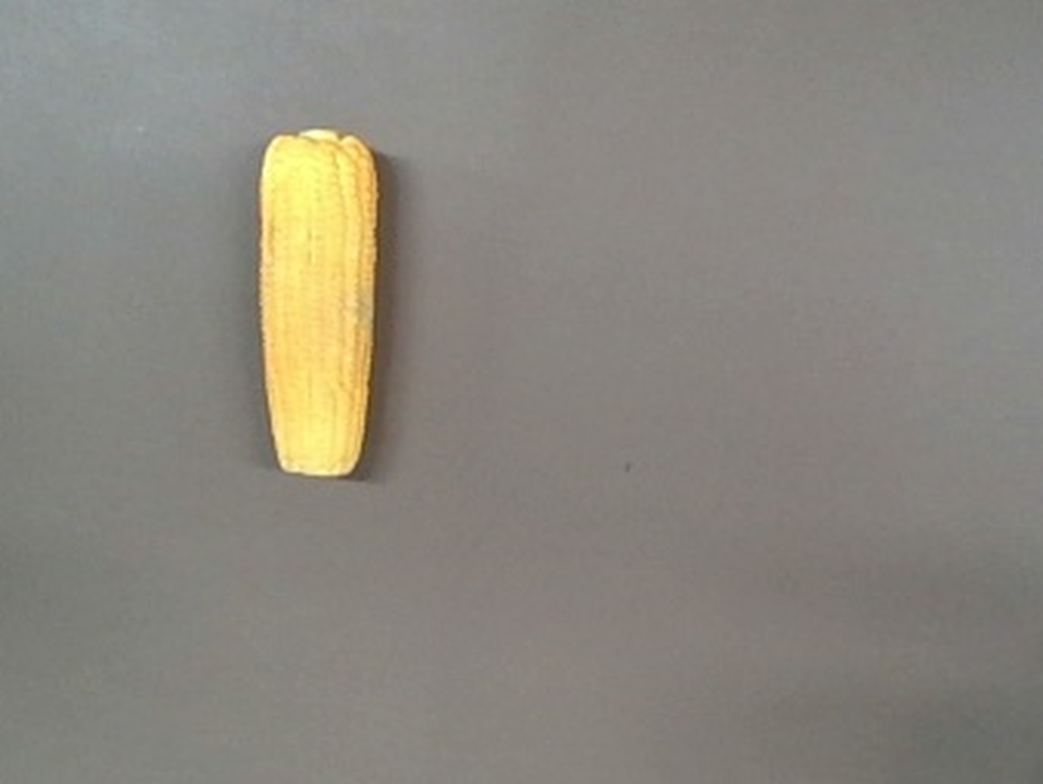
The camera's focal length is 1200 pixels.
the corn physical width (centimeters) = 4.9
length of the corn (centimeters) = 15.3
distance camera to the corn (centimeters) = 51.9
